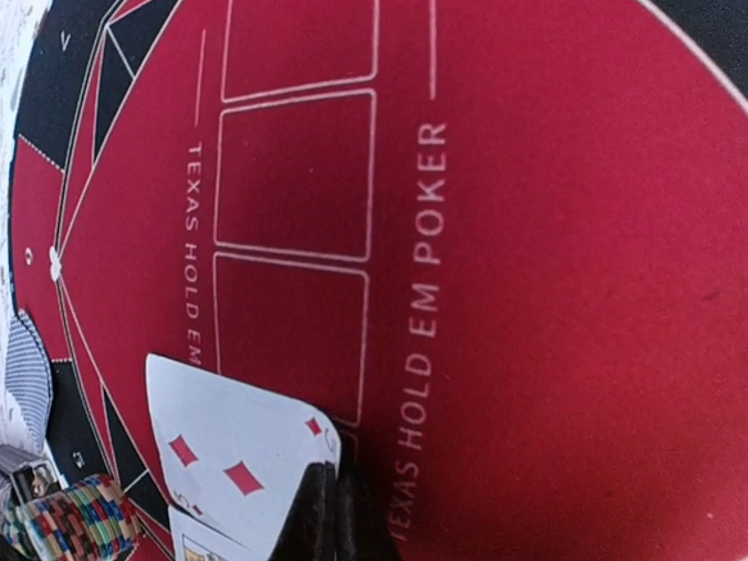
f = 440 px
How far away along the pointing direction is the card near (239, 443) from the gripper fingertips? 1.7 cm
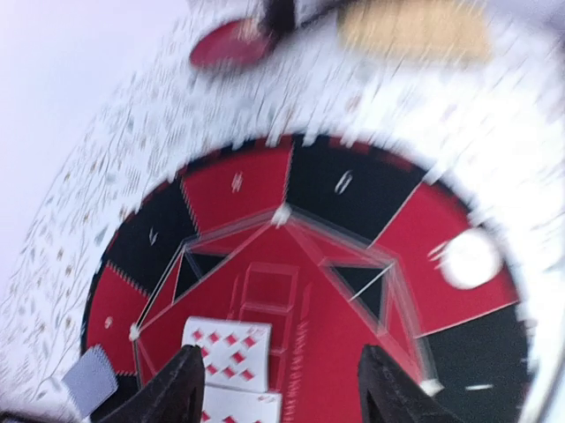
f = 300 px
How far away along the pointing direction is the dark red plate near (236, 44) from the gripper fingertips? 41.9 cm
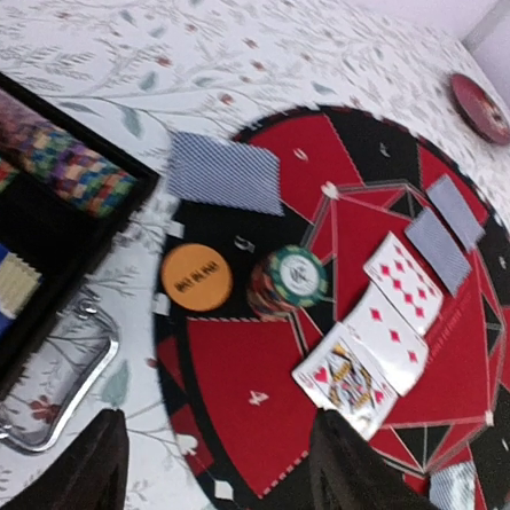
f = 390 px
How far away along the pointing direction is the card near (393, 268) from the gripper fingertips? 21.8 cm
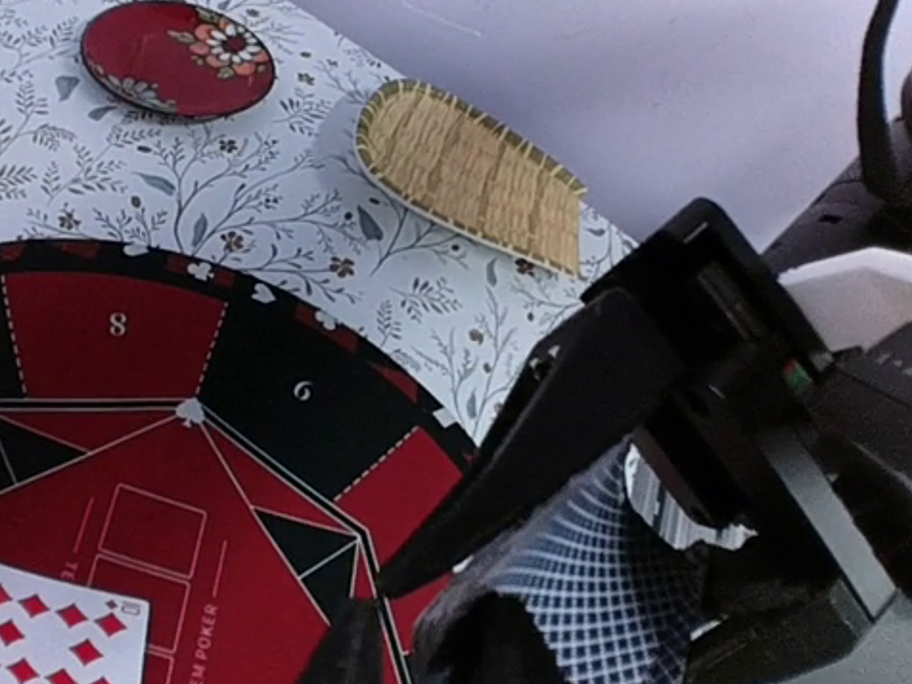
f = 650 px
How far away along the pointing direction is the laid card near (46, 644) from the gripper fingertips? 6.9 cm
